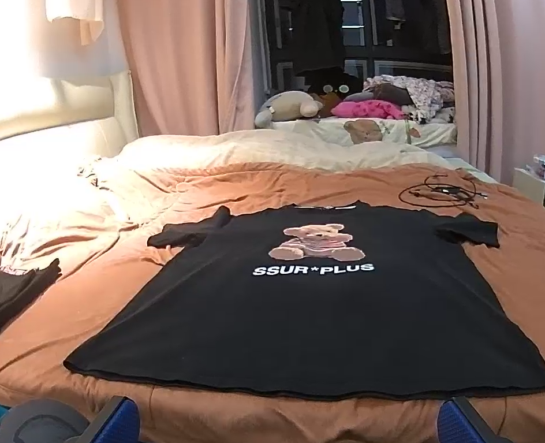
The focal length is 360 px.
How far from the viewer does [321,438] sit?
27.1 cm

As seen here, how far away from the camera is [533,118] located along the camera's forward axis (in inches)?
63.79

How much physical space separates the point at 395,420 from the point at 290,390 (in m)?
0.102

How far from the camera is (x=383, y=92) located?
199.3 cm

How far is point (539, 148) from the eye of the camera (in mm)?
1649

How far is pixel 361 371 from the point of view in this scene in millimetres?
318

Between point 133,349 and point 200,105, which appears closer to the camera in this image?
point 133,349

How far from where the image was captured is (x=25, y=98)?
3.741 feet

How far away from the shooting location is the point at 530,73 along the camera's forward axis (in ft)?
5.091

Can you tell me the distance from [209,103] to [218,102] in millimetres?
55

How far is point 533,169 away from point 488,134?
0.346 m

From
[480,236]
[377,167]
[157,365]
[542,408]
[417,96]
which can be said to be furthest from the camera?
[417,96]

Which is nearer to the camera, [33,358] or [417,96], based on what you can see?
[33,358]

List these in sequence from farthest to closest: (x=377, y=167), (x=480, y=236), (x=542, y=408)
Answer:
(x=377, y=167), (x=480, y=236), (x=542, y=408)

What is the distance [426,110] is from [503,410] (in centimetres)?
201.9

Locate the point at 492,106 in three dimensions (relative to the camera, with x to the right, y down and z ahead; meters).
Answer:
(1.197, -0.711, 1.668)

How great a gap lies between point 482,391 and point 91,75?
1981 millimetres

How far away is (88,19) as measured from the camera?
141.2 cm

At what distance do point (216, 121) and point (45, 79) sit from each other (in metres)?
1.038

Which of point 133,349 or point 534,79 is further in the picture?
point 534,79

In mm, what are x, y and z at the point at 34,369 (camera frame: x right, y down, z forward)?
(-310, 170, 357)

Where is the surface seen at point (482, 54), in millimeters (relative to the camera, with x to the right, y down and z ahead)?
(1120, -997, 1589)

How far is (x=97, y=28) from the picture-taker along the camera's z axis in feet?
4.860
